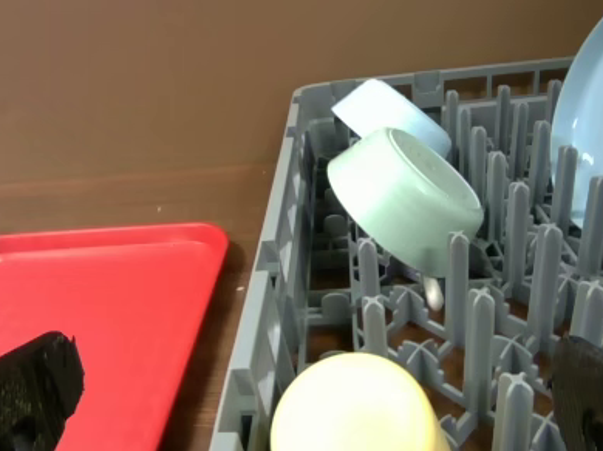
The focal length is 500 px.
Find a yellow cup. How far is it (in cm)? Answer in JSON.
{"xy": [353, 408], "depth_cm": 17.8}
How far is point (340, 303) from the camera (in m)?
0.351
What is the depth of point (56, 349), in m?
0.087
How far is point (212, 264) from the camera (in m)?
0.446
